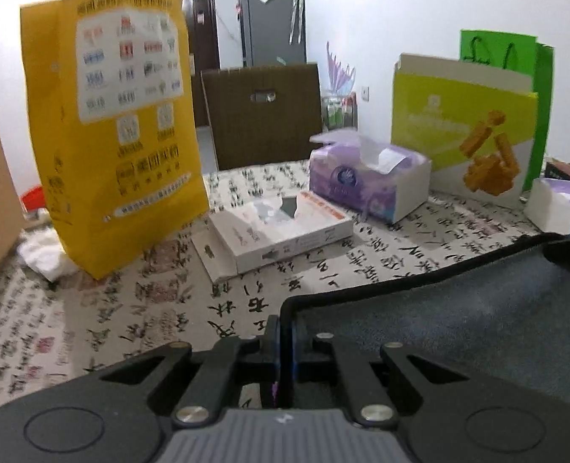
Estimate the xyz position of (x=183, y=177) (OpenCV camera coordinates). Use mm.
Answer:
(-114, -62, 341)

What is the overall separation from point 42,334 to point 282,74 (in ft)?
3.40

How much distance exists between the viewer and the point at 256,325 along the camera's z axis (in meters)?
0.24

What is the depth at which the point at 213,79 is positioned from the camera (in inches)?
37.39

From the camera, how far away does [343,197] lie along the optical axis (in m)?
0.39

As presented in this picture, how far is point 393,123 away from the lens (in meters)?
0.41

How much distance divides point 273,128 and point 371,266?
873mm

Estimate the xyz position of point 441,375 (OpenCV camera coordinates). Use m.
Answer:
(0.042, 0.039, 0.071)

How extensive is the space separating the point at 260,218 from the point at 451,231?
22.4cm

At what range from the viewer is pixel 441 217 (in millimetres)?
368

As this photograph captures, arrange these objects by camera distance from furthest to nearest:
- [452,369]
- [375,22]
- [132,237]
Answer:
[375,22], [132,237], [452,369]

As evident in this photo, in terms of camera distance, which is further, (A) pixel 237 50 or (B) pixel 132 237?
(A) pixel 237 50

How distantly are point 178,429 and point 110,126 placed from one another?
0.855 feet

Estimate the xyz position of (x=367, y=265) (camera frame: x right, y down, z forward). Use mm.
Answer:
(79, 32, 293)

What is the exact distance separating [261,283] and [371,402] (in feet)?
0.74

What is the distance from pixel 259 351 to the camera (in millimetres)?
98

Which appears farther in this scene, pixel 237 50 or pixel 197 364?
pixel 237 50

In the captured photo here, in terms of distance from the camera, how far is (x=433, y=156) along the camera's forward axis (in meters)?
0.41

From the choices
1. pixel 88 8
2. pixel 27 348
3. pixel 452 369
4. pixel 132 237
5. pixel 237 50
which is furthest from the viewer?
pixel 237 50

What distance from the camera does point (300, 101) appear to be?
1052mm

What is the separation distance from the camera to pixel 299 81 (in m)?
1.02

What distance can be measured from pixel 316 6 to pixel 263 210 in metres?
2.61
